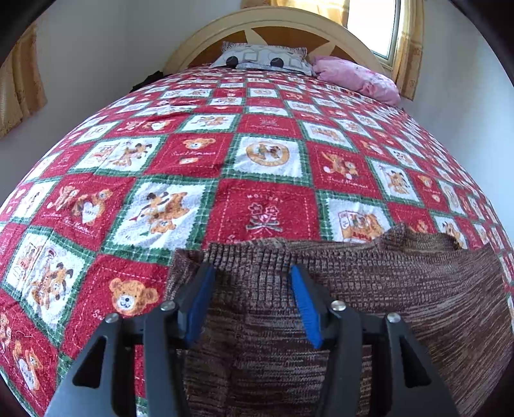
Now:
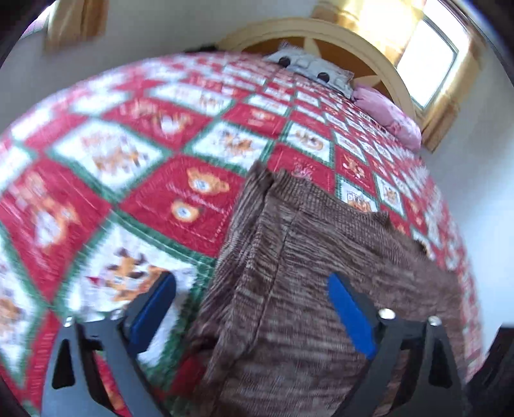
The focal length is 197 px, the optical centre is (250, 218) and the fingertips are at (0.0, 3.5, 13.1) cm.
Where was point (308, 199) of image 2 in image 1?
[260, 282]
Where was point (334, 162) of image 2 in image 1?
[310, 173]
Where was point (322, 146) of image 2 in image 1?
[287, 155]
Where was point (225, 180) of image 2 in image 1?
[151, 283]
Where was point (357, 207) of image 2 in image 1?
[358, 234]
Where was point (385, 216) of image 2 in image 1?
[400, 230]
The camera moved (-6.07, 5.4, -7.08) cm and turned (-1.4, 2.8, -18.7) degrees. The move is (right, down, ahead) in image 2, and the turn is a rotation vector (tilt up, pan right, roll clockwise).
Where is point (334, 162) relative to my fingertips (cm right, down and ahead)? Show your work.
In image 1: (310, 173)
Lens distortion: too large to triangulate
Estimated depth ≈ 27.9 cm
Right of the camera ≈ 13.0 cm
Down from the camera ≈ -8.8 cm
Offset = (right, down, depth) - fingertips = (13.0, -8.8, 27.9) - (0.0, 3.5, 13.1) = (13.0, -12.3, 14.8) cm
Would the fingertips close on that exact spot? no
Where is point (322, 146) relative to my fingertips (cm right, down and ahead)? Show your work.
In image 1: (287, 155)
Lens distortion: too large to triangulate
Estimated depth ≈ 29.5 cm
Right of the camera ≈ 11.8 cm
Down from the camera ≈ -12.0 cm
Offset = (right, down, depth) - fingertips = (11.8, -12.0, 29.5) - (0.0, 3.5, 13.1) = (11.8, -15.5, 16.4) cm
Would the fingertips close on that exact spot? no
